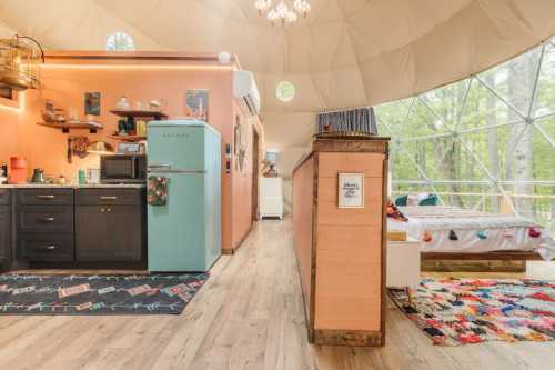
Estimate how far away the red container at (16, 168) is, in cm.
336.5
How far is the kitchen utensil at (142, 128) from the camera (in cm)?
357.6
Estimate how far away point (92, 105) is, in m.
3.695
